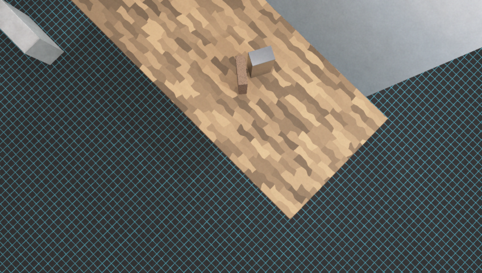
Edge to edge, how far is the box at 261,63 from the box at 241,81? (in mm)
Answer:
13 millimeters
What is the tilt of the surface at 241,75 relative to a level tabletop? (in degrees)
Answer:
0°
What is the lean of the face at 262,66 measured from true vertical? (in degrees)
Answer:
0°
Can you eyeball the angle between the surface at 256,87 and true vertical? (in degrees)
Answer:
90°
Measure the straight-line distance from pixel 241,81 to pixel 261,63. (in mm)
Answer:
87 millimeters
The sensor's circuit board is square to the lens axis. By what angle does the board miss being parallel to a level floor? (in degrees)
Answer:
3°
